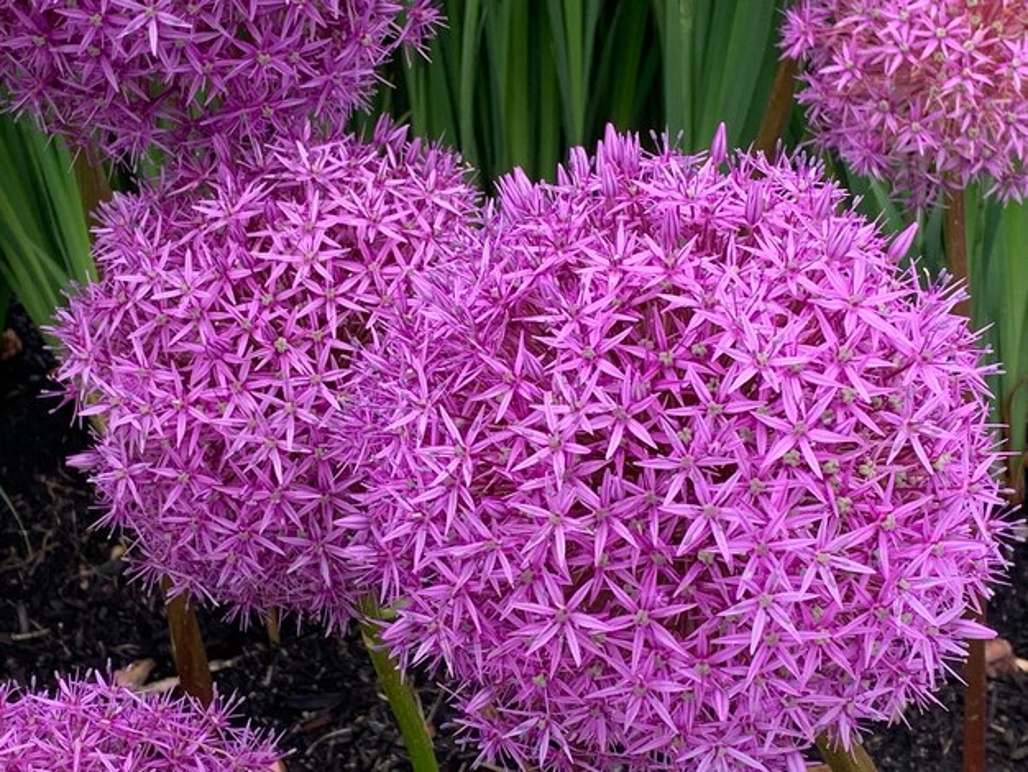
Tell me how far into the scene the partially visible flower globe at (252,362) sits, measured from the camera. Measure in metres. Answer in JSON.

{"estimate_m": 0.651}

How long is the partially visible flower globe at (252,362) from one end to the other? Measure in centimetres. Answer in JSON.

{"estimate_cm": 13.5}

